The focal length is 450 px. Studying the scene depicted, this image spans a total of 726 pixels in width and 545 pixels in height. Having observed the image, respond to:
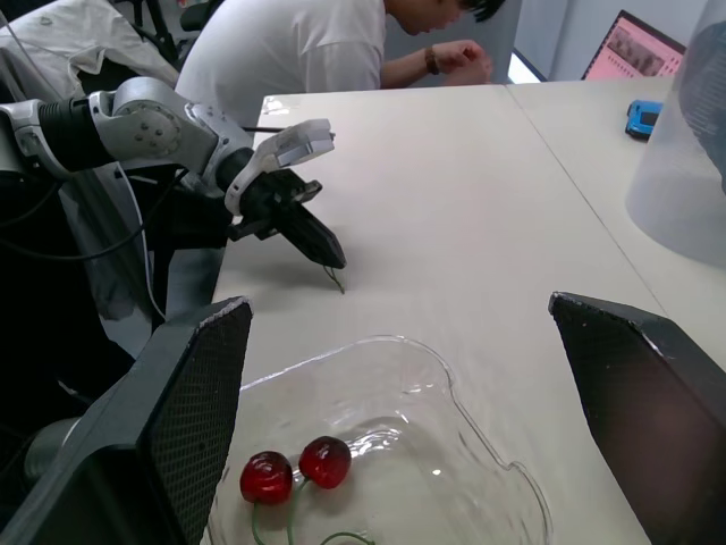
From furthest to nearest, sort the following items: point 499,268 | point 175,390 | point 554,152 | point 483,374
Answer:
1. point 554,152
2. point 499,268
3. point 483,374
4. point 175,390

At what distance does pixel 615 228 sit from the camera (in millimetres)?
451

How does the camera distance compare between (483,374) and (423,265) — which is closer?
(483,374)

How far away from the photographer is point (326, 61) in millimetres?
789

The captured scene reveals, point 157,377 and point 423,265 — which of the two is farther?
point 423,265

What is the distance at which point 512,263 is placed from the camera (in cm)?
41.7

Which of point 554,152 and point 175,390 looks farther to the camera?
point 554,152

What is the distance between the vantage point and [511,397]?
12.45 inches

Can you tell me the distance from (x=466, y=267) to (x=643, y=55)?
78.3cm

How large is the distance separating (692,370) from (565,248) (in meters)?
0.40

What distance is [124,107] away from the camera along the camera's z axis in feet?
1.18

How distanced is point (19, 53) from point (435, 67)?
729mm

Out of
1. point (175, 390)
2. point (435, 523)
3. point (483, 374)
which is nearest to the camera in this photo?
point (175, 390)

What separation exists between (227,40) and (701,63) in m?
0.75

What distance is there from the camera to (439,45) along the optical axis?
2.964 ft

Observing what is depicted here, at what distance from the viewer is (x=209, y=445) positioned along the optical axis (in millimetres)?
74

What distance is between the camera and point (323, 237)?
1.288ft

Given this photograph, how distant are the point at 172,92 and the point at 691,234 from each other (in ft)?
1.60

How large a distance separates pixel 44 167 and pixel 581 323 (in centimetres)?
44.5

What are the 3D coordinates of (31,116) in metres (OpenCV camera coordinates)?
(-0.275, -0.129, 0.363)

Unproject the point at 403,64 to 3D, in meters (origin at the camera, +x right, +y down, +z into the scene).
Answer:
(0.080, -0.432, 0.916)

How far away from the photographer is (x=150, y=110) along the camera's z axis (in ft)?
1.20

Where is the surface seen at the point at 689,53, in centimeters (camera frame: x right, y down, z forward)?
(28.9, -19.5, 39.1)
